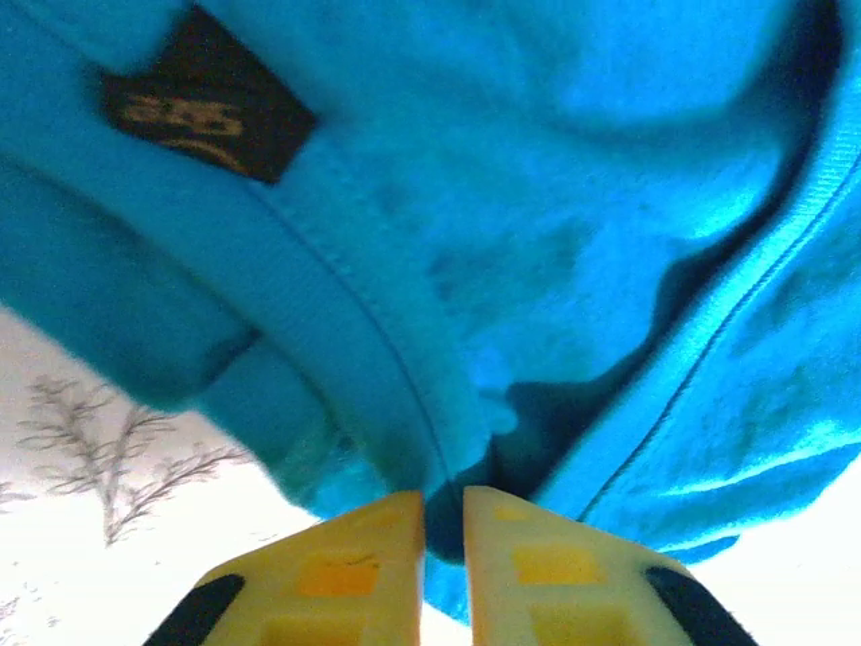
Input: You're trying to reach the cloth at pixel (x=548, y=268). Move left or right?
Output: right
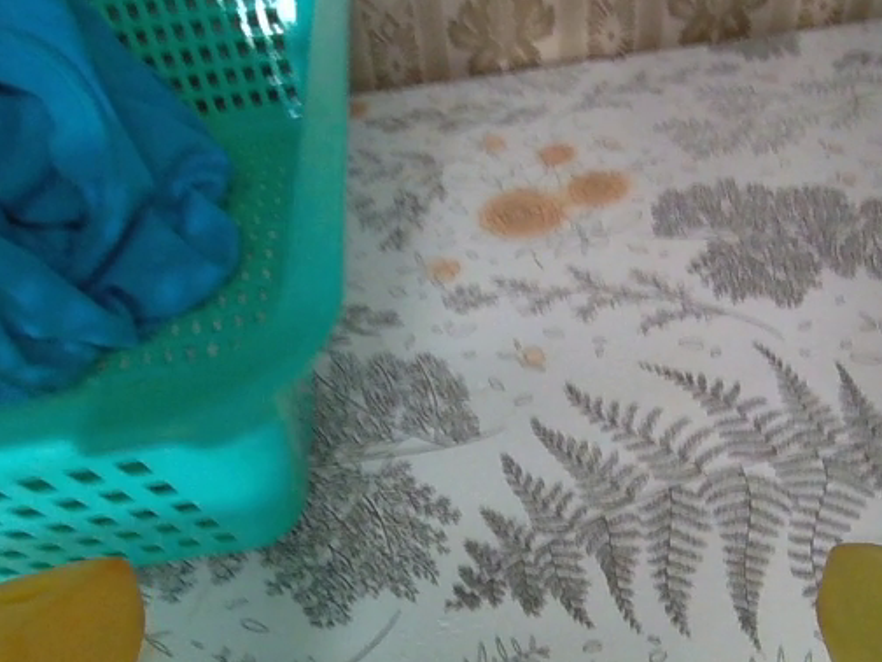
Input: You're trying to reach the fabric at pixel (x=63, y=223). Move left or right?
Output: left
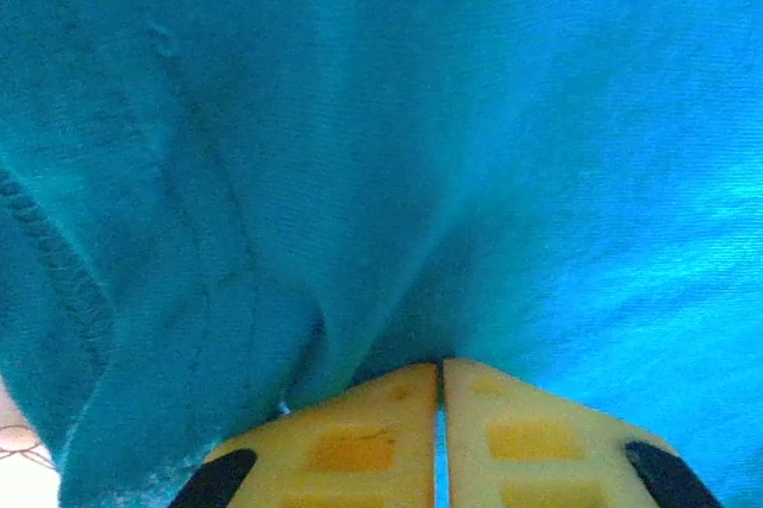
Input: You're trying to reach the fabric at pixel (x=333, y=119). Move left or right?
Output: left
